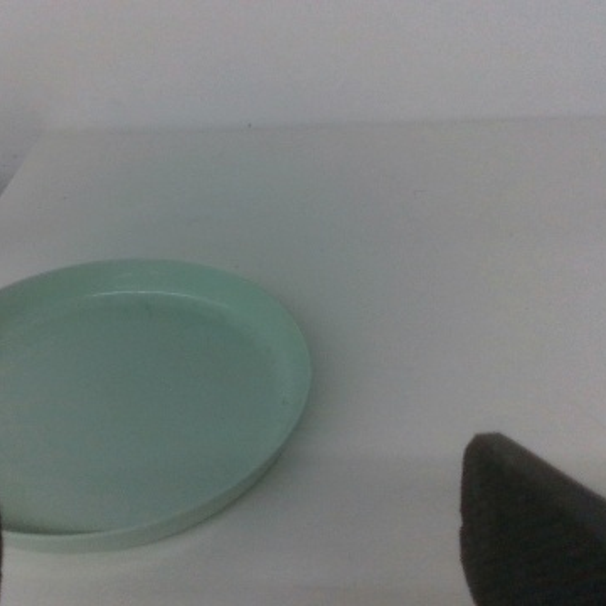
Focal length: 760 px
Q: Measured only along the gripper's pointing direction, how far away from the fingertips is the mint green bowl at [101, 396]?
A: 21.5 cm
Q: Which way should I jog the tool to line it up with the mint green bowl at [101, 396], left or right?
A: left
